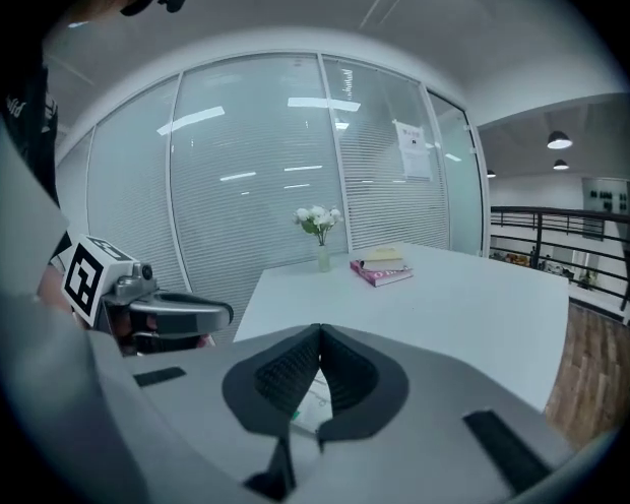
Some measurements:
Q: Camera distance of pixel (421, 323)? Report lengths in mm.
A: 279 millimeters
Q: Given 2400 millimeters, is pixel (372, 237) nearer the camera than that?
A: Yes
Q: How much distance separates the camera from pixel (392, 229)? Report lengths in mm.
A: 1075 millimeters
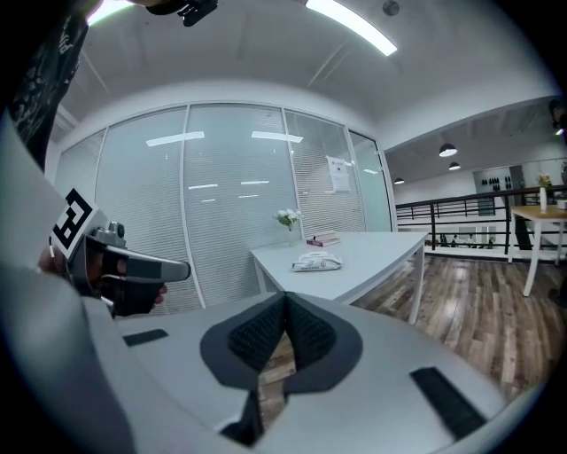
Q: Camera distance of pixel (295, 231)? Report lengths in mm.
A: 1423 millimeters
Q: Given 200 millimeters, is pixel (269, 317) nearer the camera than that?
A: Yes
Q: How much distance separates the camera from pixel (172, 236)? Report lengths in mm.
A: 983 millimeters
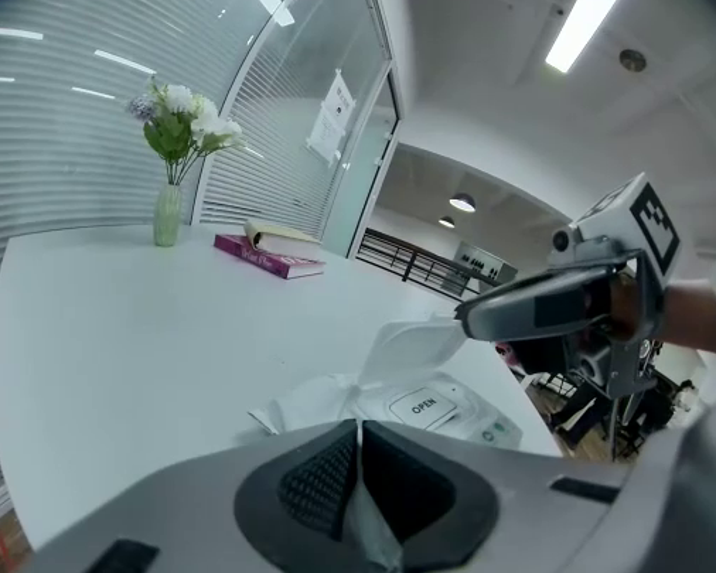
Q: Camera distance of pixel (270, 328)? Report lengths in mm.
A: 234 millimeters
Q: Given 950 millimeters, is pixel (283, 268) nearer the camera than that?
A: Yes
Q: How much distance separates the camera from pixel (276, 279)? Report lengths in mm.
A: 403 millimeters
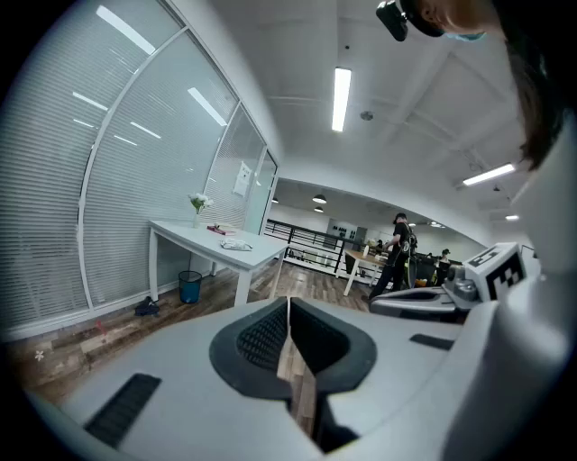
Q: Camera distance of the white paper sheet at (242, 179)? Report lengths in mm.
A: 2065 millimeters
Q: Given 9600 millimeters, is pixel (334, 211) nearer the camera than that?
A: Yes
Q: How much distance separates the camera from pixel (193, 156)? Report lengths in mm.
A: 1098 millimeters
